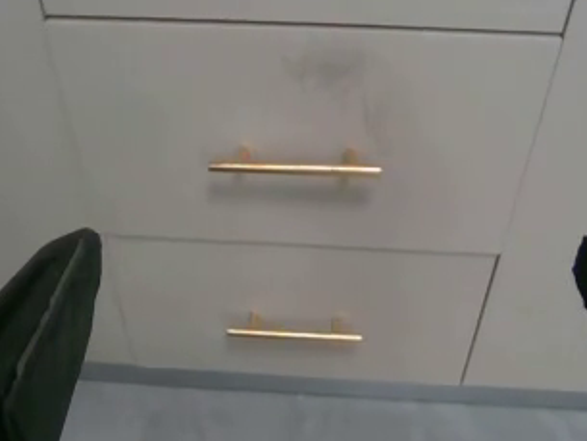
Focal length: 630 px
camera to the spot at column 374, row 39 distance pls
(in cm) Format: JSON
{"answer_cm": 46.4}

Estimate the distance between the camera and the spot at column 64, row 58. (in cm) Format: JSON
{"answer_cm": 49.8}

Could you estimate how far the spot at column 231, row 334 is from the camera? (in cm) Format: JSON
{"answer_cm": 64.8}

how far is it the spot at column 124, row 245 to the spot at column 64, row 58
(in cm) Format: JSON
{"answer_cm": 19.0}

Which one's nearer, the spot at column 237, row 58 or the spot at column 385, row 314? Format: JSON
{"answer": "spot at column 237, row 58"}

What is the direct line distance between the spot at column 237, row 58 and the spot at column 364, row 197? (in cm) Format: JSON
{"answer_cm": 16.0}

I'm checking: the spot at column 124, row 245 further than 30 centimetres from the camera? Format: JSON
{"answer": true}

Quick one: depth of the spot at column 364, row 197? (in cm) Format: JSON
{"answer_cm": 55.1}

